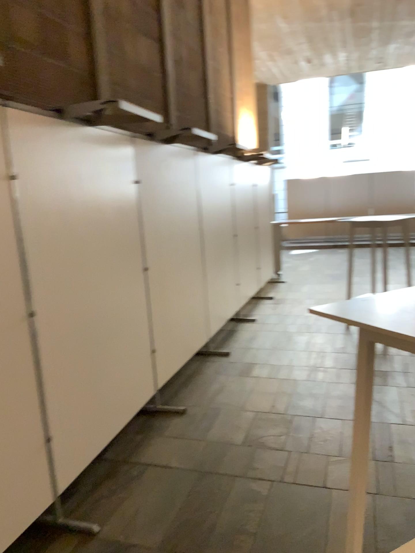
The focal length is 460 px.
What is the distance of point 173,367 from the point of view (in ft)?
12.3

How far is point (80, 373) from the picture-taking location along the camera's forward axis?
2.44m

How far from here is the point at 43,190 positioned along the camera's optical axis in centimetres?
216

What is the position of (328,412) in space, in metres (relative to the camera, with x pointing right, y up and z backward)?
(0.84, -0.98, -3.20)

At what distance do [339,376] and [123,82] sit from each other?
286 cm

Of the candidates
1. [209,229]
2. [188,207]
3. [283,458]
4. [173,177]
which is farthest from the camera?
[209,229]

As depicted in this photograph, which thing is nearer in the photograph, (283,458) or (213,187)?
(283,458)

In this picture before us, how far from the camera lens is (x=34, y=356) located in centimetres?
208

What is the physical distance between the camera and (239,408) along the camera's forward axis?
337 cm

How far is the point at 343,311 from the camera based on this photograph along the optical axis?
126 cm

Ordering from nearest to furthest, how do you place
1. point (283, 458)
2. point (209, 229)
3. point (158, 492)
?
point (158, 492) < point (283, 458) < point (209, 229)

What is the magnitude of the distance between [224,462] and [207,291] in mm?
1901

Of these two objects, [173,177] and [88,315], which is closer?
[88,315]

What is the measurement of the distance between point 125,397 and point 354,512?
187 cm

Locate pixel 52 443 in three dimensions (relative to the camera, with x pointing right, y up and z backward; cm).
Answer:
(-73, -81, -219)

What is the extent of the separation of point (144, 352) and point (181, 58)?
8.85 ft

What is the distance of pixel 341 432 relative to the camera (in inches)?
115

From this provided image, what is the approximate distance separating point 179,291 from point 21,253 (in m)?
1.95

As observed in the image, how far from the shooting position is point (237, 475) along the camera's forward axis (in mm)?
2531

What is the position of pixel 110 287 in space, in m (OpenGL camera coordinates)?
(-0.57, -0.10, -2.77)

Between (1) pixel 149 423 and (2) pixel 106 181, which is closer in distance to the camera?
(2) pixel 106 181

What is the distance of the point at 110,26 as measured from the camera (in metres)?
3.16

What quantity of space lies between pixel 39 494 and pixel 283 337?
3206 millimetres
